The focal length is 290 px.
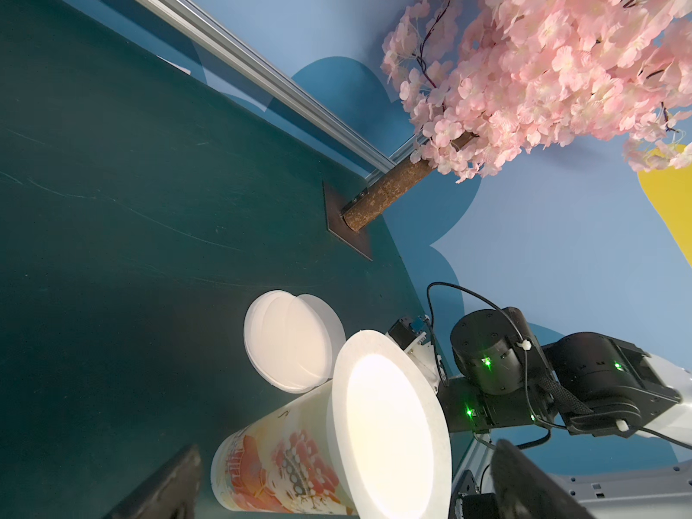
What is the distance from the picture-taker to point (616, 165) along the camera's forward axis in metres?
0.597

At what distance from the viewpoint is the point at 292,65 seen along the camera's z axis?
1.705 feet

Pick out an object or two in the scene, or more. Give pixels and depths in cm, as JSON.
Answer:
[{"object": "milk tea cup", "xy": [280, 463], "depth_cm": 17.5}]

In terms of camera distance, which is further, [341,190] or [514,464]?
[341,190]

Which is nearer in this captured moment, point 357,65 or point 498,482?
point 498,482

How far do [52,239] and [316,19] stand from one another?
18.02 inches

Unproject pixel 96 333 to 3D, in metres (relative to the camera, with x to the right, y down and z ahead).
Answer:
(-0.191, 0.053, 0.219)

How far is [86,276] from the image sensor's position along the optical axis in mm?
232

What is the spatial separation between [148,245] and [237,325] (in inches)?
4.43

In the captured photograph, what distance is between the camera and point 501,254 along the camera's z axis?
69.9cm

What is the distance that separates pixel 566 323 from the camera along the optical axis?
62.9 centimetres

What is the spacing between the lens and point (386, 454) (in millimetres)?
152

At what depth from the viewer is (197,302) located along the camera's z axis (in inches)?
11.43

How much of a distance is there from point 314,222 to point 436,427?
390 mm

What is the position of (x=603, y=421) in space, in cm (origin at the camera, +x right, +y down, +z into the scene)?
(21.4, 12.5, 23.1)

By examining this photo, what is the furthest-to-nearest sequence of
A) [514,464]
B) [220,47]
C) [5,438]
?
[220,47] > [5,438] > [514,464]

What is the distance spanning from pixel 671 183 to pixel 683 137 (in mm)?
124

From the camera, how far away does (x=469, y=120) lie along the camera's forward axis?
0.454 metres
